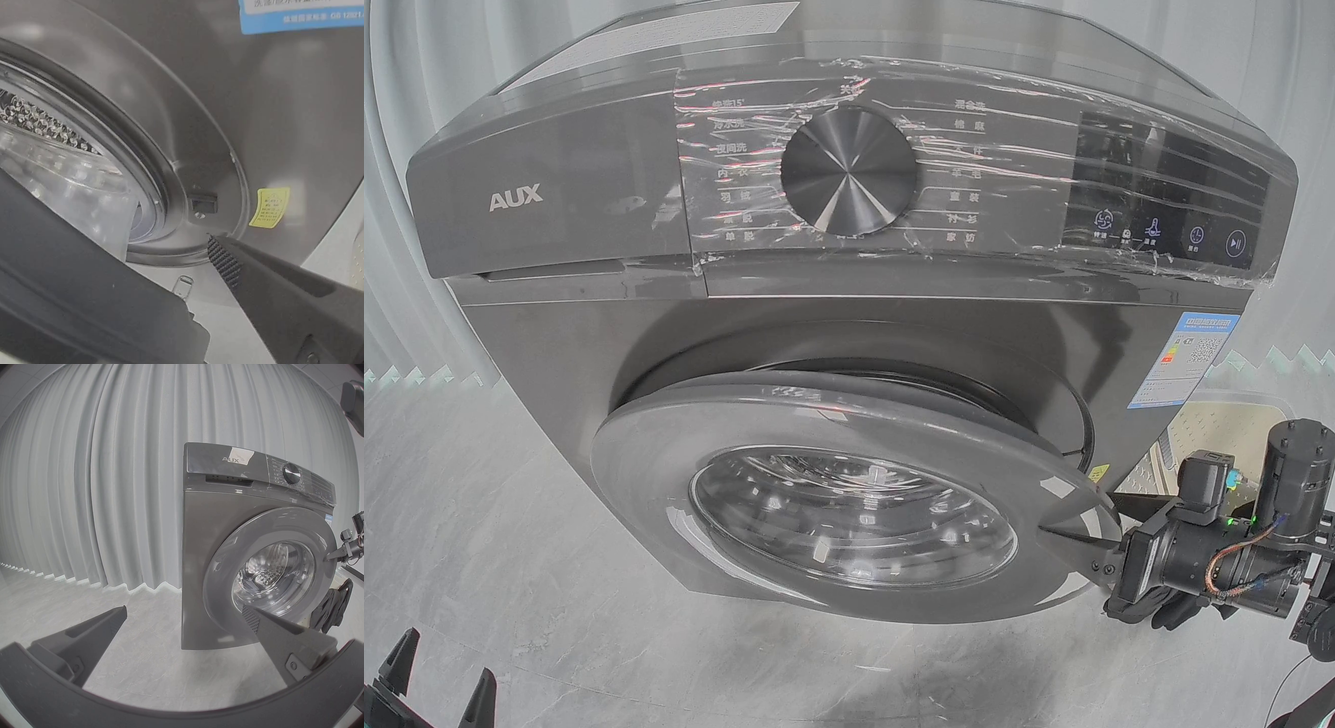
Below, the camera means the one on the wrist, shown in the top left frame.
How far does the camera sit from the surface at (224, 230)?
Roughly 0.226 m
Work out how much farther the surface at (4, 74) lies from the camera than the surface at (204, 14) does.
Roughly 0.043 m
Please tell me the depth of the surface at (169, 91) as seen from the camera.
Roughly 0.110 m
